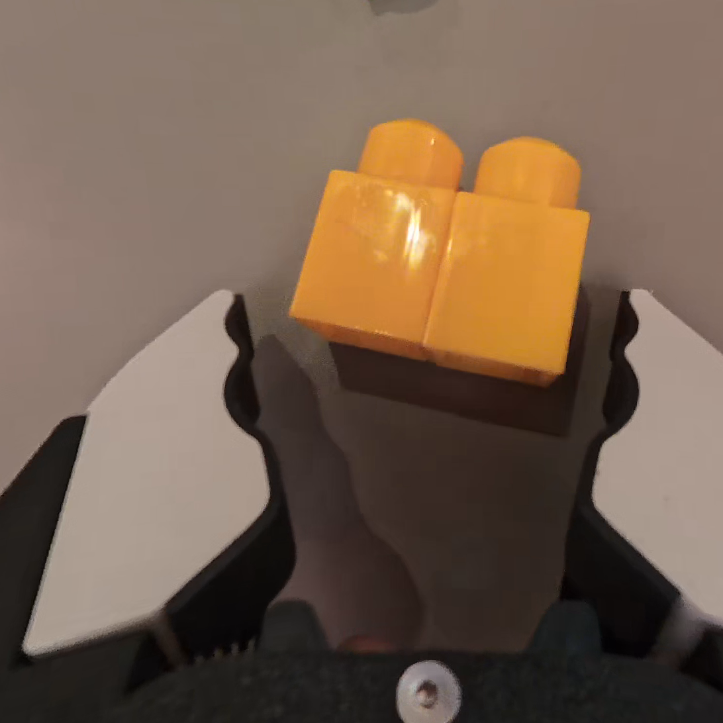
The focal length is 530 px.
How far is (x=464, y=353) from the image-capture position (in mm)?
114

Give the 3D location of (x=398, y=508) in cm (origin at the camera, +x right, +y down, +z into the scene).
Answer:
(1.2, 3.8, 14.5)

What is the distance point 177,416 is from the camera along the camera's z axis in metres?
0.09

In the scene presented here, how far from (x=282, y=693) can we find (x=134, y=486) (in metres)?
0.04

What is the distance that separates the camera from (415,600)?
14.0 cm

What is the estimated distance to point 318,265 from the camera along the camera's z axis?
0.411 feet

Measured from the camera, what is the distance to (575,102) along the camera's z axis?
0.487 ft

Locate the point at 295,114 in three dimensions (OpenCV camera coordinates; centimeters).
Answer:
(-1.9, -7.9, 16.9)

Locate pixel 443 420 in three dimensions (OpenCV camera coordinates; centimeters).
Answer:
(2.4, 1.6, 14.5)

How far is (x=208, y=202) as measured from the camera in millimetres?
172

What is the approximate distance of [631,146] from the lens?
14.2 centimetres

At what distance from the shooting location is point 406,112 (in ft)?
0.53

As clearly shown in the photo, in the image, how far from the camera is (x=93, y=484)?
0.08m

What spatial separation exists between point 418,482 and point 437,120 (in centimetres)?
10.8
